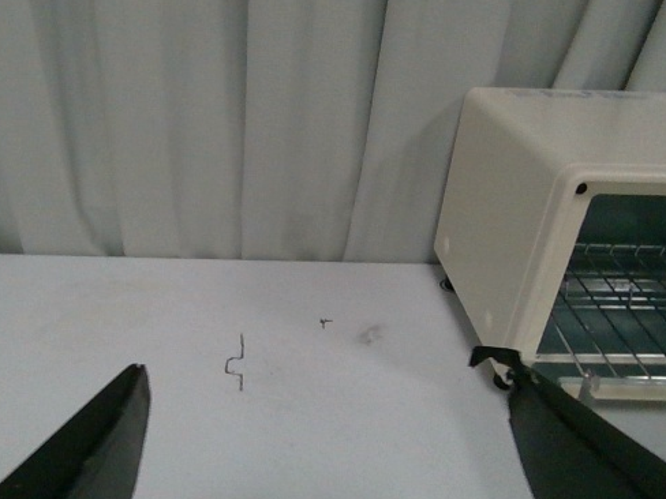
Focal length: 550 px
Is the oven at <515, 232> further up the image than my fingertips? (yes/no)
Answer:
Yes
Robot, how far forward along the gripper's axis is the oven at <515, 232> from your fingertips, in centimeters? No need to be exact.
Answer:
Around 27 centimeters
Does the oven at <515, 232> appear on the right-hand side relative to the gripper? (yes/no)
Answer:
Yes
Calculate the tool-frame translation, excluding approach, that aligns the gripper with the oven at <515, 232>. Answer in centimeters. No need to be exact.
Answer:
17 centimeters to the right and 11 centimeters down
